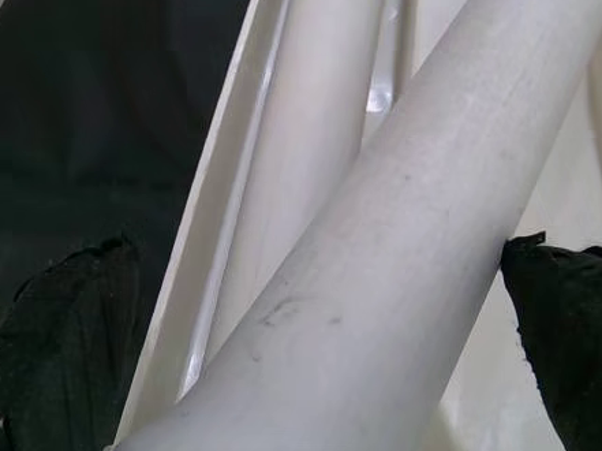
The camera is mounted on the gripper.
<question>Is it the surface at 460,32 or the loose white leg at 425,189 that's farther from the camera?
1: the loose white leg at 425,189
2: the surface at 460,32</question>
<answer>2</answer>
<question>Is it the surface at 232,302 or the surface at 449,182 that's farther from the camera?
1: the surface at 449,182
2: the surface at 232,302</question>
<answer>2</answer>
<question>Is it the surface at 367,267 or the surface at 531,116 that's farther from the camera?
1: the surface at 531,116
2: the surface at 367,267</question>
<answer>1</answer>
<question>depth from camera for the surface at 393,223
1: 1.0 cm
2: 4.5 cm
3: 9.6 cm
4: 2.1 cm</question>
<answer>3</answer>
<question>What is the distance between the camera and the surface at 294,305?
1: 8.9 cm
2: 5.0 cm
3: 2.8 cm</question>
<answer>1</answer>
